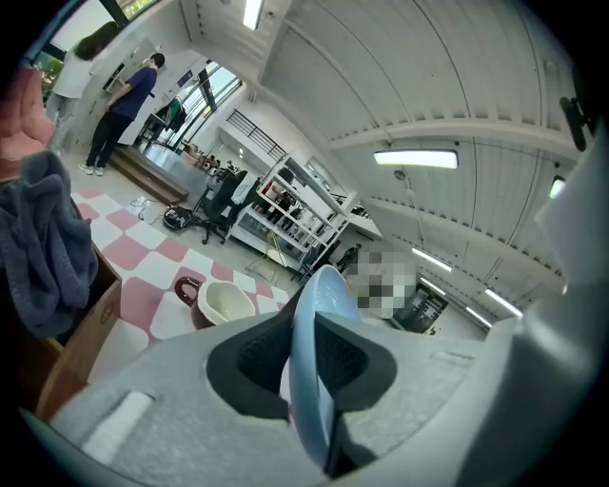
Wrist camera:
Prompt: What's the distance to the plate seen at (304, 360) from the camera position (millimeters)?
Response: 84 mm

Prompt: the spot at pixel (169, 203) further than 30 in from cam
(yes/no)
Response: yes

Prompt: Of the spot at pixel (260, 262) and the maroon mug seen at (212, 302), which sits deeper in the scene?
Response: the spot at pixel (260, 262)

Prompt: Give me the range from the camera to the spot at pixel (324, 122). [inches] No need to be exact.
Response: 90 in

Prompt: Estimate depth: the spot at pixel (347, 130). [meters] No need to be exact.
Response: 2.15 m

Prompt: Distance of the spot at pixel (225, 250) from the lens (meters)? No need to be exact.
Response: 2.01 m

